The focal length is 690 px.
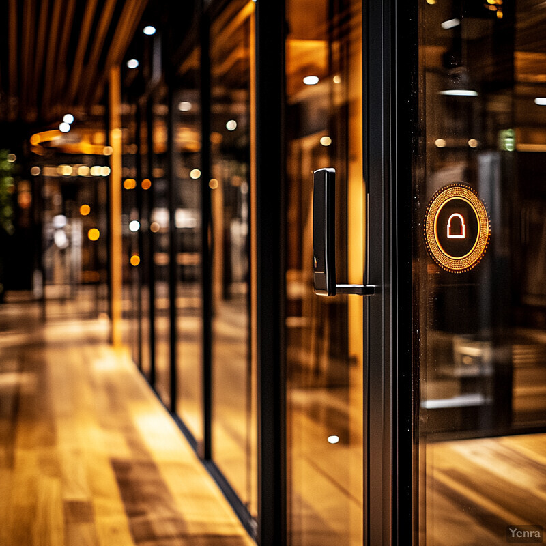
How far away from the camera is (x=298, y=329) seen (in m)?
2.54

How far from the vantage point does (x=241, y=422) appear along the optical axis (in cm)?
337

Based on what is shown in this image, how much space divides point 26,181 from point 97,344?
26.8 ft

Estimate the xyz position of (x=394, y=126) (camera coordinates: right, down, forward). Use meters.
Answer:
(0.29, -0.35, 1.67)

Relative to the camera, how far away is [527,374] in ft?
4.12

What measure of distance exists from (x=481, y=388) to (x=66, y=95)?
32.6ft

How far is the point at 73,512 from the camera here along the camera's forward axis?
3.29 metres

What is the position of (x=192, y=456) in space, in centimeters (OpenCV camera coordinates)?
(-49, 112, 423)

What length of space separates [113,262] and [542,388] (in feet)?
27.2

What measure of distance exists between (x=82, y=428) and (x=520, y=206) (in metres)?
4.24

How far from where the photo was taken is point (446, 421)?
59.2 inches

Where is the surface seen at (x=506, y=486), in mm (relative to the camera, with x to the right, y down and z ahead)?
(439, 403, 1304)

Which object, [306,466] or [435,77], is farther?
[306,466]

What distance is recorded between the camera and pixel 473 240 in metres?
1.40

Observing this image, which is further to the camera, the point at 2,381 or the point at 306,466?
the point at 2,381

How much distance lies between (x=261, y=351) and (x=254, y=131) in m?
0.95

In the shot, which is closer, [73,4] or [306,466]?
[306,466]

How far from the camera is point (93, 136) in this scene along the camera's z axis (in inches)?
434

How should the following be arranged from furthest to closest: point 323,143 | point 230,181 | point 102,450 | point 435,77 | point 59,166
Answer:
point 59,166 → point 102,450 → point 230,181 → point 323,143 → point 435,77

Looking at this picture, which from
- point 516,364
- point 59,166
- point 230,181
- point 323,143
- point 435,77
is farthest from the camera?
point 59,166

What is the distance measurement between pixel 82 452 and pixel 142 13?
12.0 ft

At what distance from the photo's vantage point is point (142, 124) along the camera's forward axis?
6.91 metres

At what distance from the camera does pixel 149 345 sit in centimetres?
637
